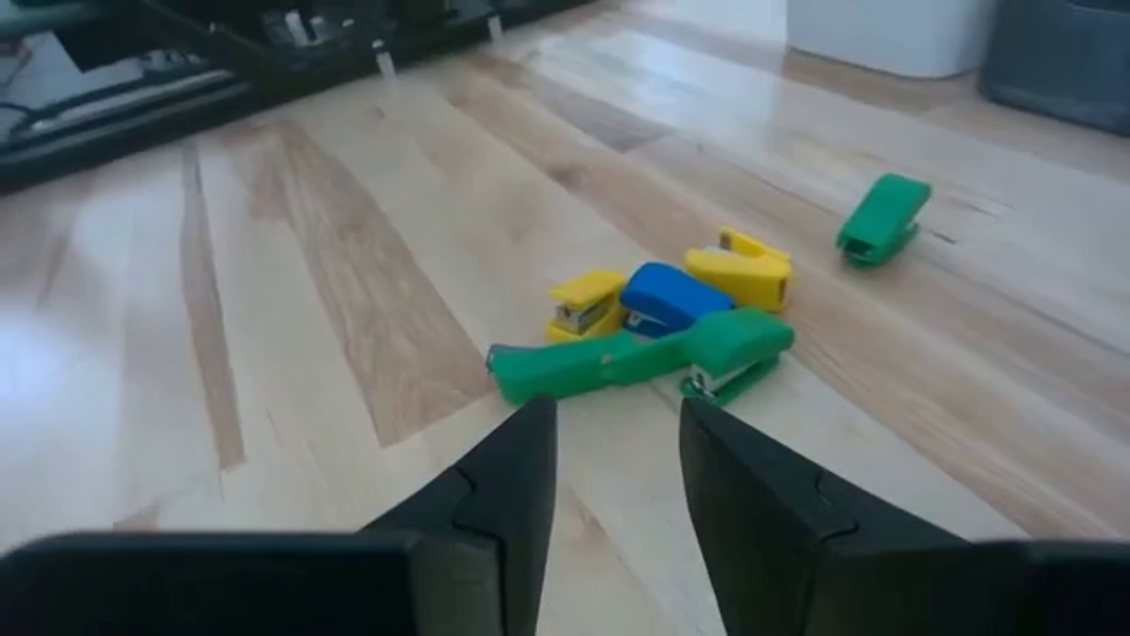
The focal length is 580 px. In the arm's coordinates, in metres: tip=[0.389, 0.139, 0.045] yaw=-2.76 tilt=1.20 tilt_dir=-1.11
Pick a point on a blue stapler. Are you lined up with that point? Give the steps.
Blue stapler: at (668, 299)
Spot straight below the gripper: (650, 569)
Gap right in the image ~ 0.017 m
Gap up in the image ~ 0.085 m
Image right, in the arm's axes = (cos(yaw), sin(yaw)) = (cos(-2.76), sin(-2.76)) = (-0.928, -0.372)
Image up, in the arm's axes = (-sin(yaw), cos(yaw)) = (0.372, -0.928)
Move = gap right * image right + gap up * image up = 0.017 * (-0.928, -0.372) + 0.085 * (0.372, -0.928) = (0.016, -0.085) m
New position = tip + move = (0.389, 0.139) + (0.016, -0.085) = (0.405, 0.054) m
Distance to move = sqrt(0.016**2 + (-0.085)**2) = 0.086 m
Lined up (within 0.02 m)? 0.086 >= 0.02, so no
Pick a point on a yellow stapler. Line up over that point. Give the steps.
Yellow stapler: at (590, 310)
Spot straight below the gripper: (650, 569)
Gap right in the image ~ -0.011 m
Gap up in the image ~ 0.087 m
Image right, in the arm's axes = (cos(yaw), sin(yaw)) = (cos(-2.76), sin(-2.76)) = (-0.928, -0.372)
Image up, in the arm's axes = (-sin(yaw), cos(yaw)) = (0.372, -0.928)
Move = gap right * image right + gap up * image up = -0.011 * (-0.928, -0.372) + 0.087 * (0.372, -0.928) = (0.043, -0.077) m
New position = tip + move = (0.389, 0.139) + (0.043, -0.077) = (0.432, 0.062) m
Distance to move = sqrt(0.043**2 + (-0.077)**2) = 0.088 m
Already lined up (within 0.02 m)? 0.088 >= 0.02, so no
